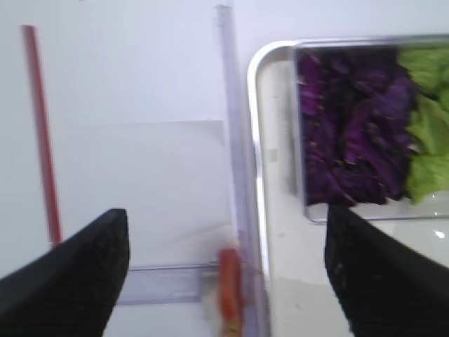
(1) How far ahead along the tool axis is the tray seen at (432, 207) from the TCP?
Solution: 16.4 centimetres.
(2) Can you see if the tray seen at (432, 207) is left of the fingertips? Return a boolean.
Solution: False
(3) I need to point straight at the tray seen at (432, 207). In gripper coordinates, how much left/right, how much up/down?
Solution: 18.4 centimetres right, then 8.7 centimetres down.
